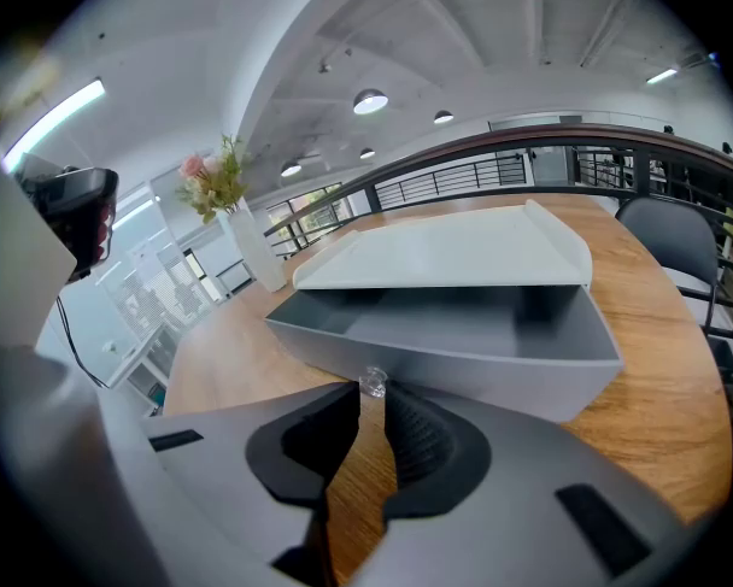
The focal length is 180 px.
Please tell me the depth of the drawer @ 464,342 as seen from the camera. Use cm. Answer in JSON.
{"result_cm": 13.5}
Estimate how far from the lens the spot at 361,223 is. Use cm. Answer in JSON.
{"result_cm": 86.0}
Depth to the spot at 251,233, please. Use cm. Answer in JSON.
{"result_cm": 37.6}
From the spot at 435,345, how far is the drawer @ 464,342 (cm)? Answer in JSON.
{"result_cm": 2.4}
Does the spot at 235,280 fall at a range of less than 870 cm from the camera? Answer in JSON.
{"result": true}
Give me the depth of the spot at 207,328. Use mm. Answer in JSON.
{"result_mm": 446}
